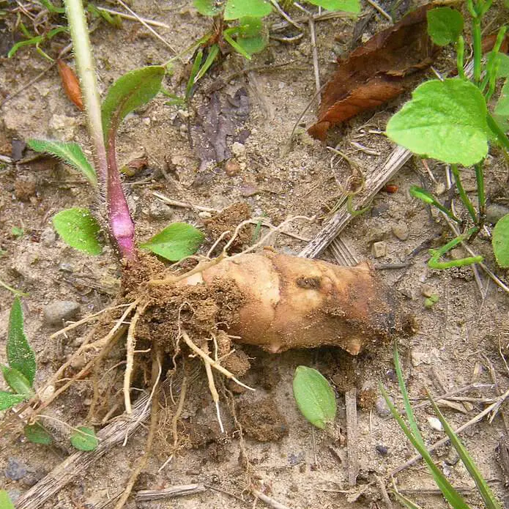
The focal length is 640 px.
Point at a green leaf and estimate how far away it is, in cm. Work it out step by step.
Location: (443, 122)
Edge pixels: (389, 119), (487, 125)
Span in pixels = sqrt((487 - 389)^2 + (125 - 119)^2) = 98 px
True span ≈ 3.2 cm
Distance from the camera = focal length * true span / span in pixels = 640 * 3.2 / 98 = 20.9 cm
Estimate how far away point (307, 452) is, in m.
0.250
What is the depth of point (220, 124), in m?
0.285
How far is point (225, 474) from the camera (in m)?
0.246
